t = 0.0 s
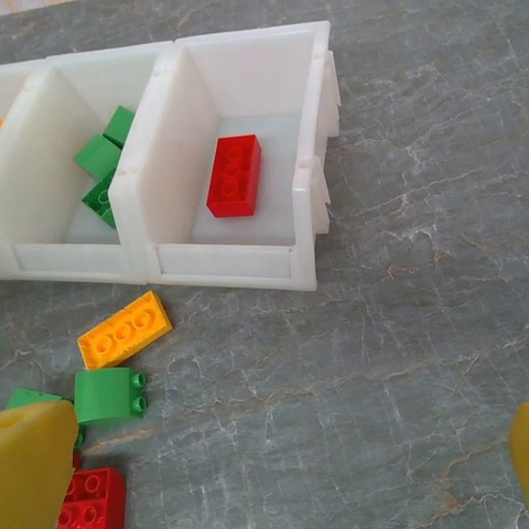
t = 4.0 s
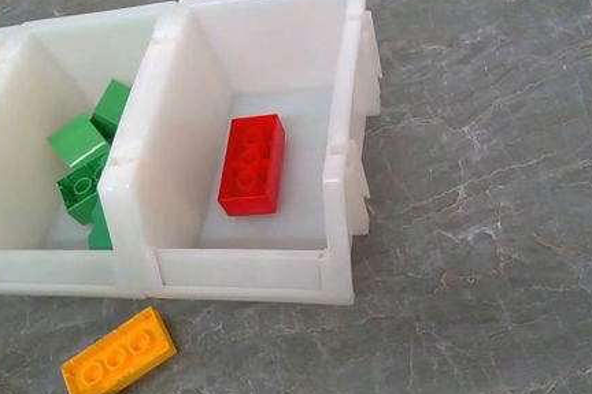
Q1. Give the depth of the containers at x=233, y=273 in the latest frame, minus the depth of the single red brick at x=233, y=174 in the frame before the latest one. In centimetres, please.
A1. -5 centimeters

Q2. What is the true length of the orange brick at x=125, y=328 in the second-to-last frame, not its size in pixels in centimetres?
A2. 7 centimeters

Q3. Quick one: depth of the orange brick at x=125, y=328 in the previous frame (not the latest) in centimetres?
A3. 31 centimeters

